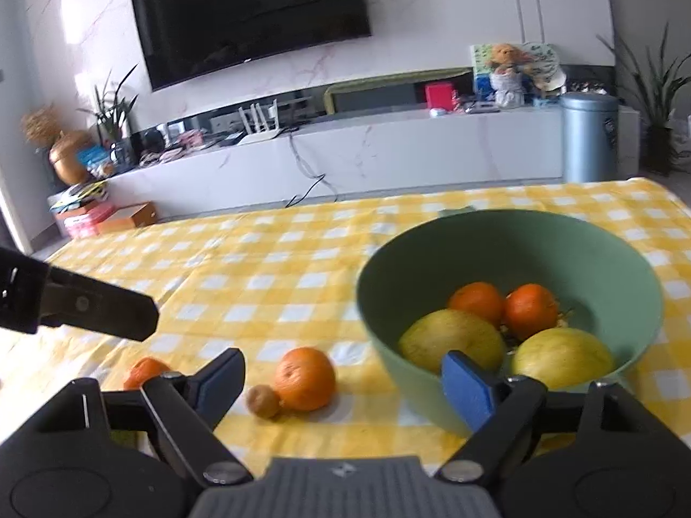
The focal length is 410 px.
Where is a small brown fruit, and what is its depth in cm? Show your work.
Location: (263, 400)
Edge pixels: (254, 385), (271, 419)
Size in pixels = sqrt((271 - 254)^2 + (419 - 385)^2) = 38 px
Real size ≈ 2.6 cm
Distance from the camera = focal length * real size / size in pixels = 410 * 2.6 / 38 = 28.1 cm
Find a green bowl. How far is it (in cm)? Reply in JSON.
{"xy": [512, 252], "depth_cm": 31.5}
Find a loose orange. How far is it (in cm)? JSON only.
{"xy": [305, 378], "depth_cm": 25.9}
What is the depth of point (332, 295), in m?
0.40
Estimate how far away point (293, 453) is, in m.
0.24
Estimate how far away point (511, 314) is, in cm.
27.6
